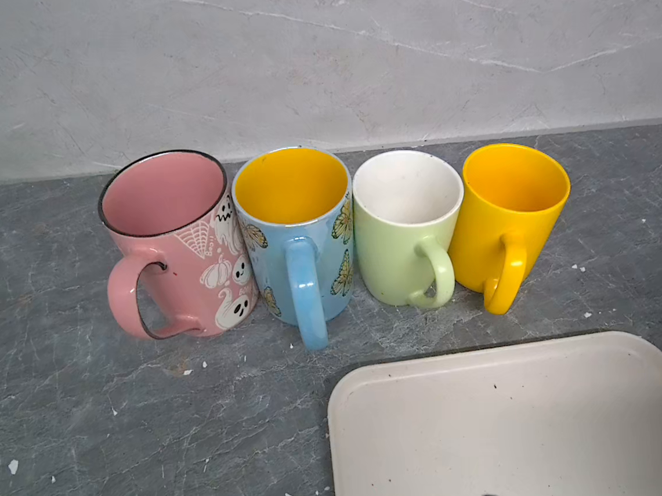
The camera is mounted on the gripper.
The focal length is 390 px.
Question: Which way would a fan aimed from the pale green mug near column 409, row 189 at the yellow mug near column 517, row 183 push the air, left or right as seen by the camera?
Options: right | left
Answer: right

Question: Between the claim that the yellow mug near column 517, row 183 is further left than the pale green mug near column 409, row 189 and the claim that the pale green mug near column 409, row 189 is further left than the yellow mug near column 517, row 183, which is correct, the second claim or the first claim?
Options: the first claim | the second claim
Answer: the second claim

